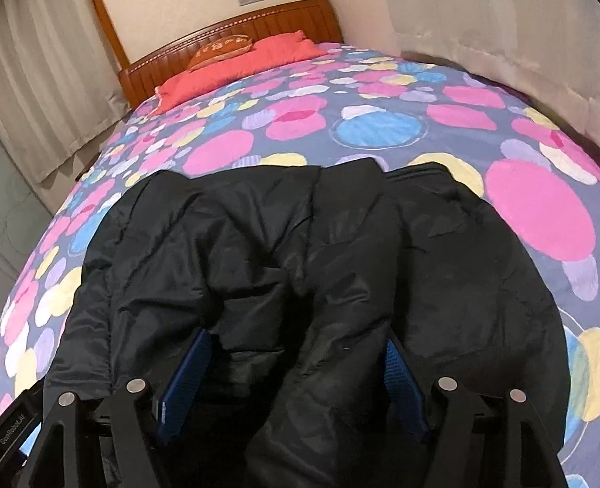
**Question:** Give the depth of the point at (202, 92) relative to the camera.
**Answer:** approx. 109.1 centimeters

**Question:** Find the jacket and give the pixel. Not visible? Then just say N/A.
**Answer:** (289, 254)

